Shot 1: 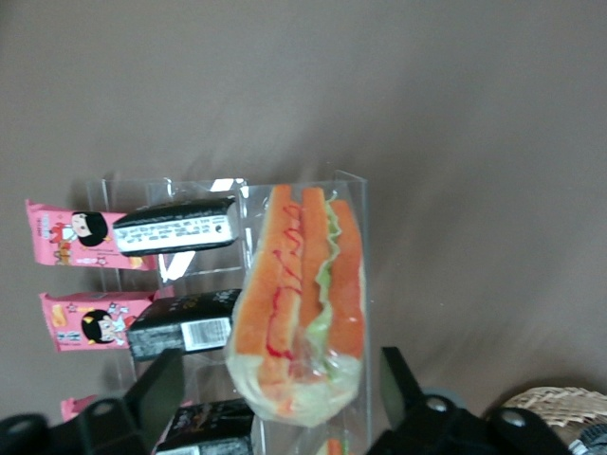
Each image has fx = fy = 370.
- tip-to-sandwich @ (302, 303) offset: 8 millimetres to the right / 24 millimetres up / 6 millimetres back
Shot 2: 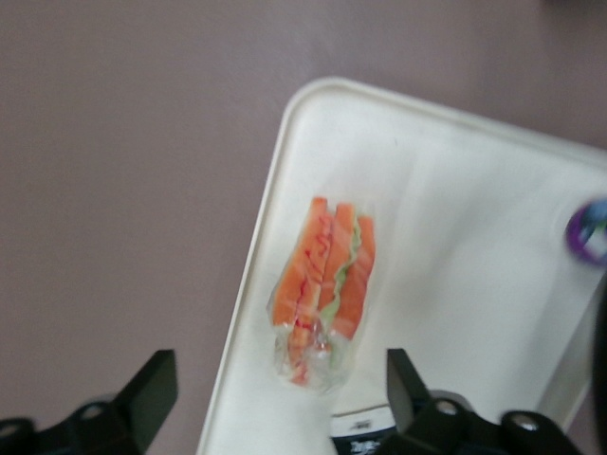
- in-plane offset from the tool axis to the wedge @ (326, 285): 22 millimetres to the right / 2 millimetres up
